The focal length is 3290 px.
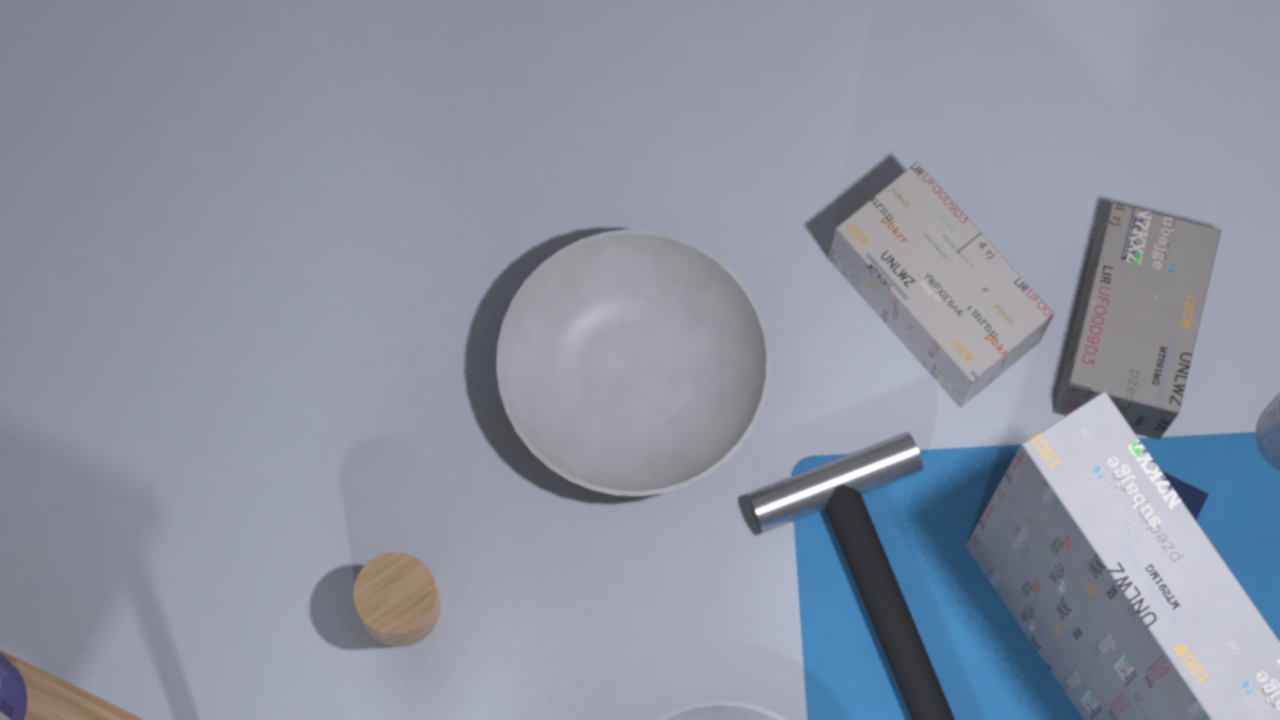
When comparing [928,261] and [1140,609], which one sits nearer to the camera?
[1140,609]

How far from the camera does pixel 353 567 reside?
2077mm

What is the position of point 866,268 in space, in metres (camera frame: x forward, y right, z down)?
(2.061, 0.142, -0.057)

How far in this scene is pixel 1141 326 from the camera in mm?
2038

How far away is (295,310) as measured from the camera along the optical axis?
6.945 feet

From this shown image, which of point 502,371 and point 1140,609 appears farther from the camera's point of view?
point 502,371

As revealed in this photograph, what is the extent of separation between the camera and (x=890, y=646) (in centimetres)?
204.4

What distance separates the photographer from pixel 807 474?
81.48 inches

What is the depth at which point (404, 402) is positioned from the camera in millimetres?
2103

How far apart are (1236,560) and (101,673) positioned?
2.358 ft

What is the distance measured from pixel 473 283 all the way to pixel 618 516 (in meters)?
0.18

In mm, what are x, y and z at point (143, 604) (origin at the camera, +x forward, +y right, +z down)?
(2070, -313, 154)

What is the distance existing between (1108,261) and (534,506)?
393 millimetres

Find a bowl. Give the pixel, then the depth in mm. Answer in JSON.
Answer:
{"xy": [633, 362], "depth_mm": 2106}

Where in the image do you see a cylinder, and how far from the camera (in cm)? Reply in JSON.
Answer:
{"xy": [397, 599], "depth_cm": 202.1}

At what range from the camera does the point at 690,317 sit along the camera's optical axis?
6.919 ft

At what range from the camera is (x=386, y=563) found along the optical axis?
202.7 centimetres

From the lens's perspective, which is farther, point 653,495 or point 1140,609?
point 653,495

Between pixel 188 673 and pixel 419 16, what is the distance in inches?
17.99
